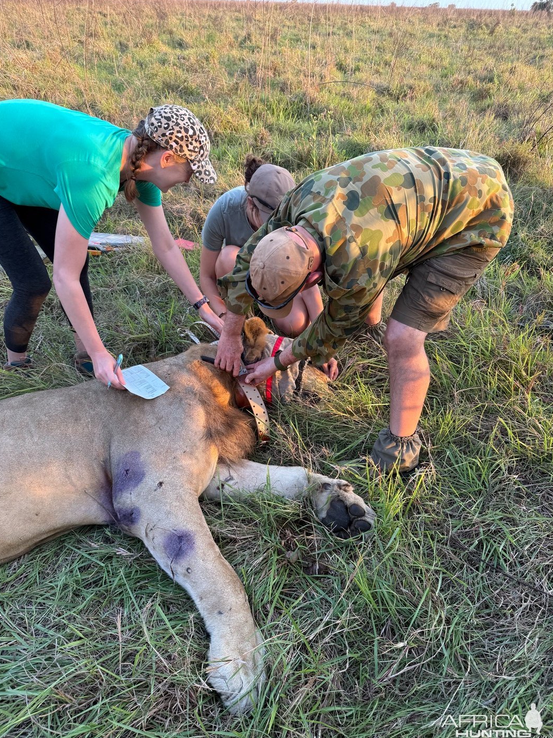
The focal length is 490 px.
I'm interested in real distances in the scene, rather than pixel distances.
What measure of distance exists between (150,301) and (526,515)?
328 cm

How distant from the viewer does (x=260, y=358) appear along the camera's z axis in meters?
3.30

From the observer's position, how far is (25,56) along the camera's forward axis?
8.79 meters

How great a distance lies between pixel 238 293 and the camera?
9.11 feet

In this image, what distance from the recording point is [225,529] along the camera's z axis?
2.62 metres

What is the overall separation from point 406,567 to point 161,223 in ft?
8.85

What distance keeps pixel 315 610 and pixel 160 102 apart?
7.93 metres

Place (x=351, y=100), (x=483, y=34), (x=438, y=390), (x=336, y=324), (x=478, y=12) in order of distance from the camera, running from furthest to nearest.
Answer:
(x=478, y=12) → (x=483, y=34) → (x=351, y=100) → (x=438, y=390) → (x=336, y=324)

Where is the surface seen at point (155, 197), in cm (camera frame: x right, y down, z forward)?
(-83, -117, 339)

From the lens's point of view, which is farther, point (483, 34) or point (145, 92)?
point (483, 34)

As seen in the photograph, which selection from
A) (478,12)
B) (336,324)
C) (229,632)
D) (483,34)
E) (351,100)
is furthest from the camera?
(478,12)

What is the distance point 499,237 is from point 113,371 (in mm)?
2216

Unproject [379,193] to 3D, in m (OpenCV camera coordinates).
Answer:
(0.50, -0.85, 2.39)

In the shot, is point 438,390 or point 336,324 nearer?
point 336,324

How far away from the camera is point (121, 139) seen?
9.04 feet

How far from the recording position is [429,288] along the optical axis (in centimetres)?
271

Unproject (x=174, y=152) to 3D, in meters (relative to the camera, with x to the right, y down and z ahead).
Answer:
(-0.57, -1.22, 2.78)

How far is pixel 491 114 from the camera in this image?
23.7 feet

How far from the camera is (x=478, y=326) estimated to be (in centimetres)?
366

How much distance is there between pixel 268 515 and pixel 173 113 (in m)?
2.26

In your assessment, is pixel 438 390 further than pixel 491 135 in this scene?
No

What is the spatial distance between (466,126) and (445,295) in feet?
17.4

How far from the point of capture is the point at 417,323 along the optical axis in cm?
276
